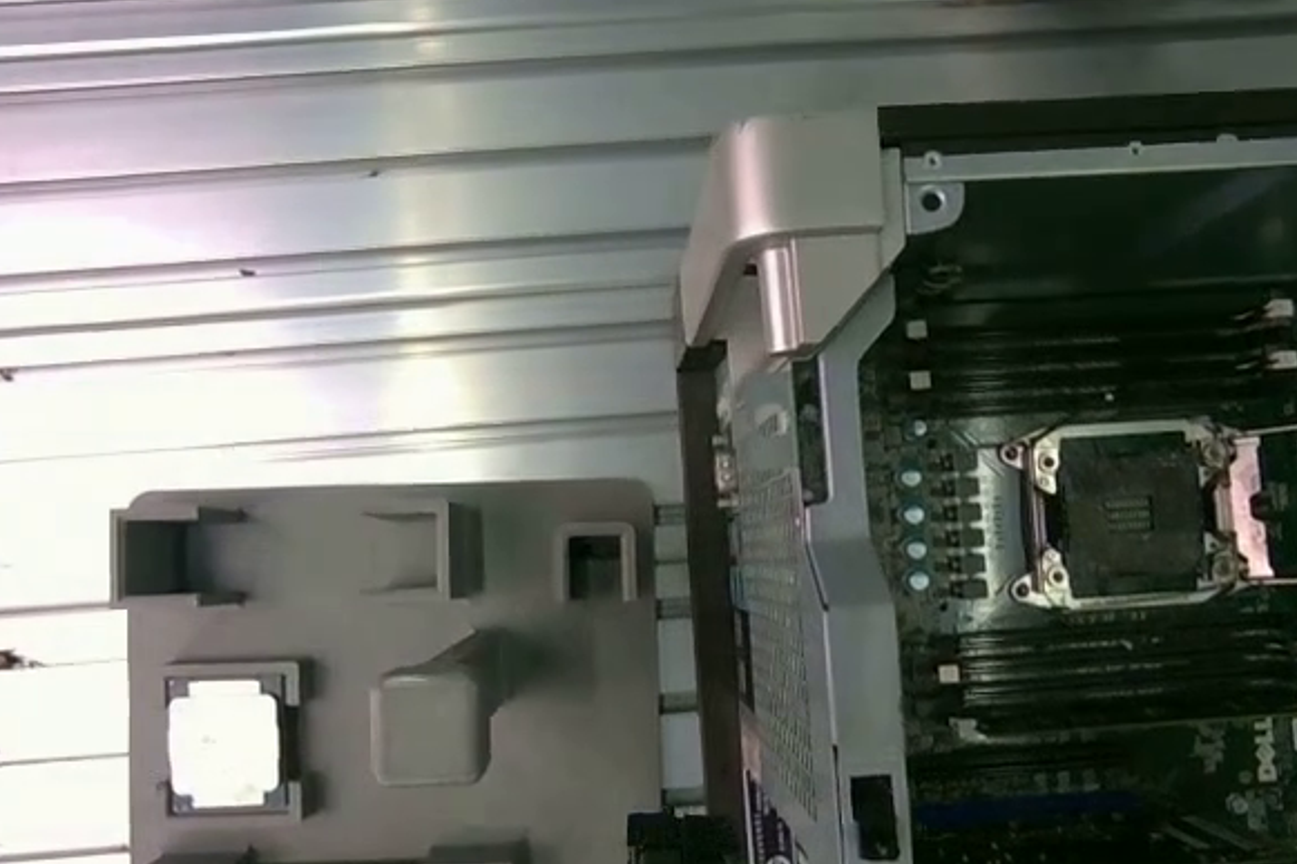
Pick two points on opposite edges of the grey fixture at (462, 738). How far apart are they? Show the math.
Actual size ~ 21.7 cm
Edge pixels: (131, 750), (657, 732)
Apparent size = sqrt((657 - 131)**2 + (750 - 732)**2) = 526 px
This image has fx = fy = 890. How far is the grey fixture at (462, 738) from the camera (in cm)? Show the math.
Distance = focal length * actual size / apparent size = 890 * 21.7 / 526 = 36.7 cm
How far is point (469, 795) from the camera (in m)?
0.36
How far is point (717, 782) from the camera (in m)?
0.36
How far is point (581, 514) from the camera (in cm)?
36.9
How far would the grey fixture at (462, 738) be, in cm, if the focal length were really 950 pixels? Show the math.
Distance = focal length * actual size / apparent size = 950 * 21.7 / 526 = 39.2 cm
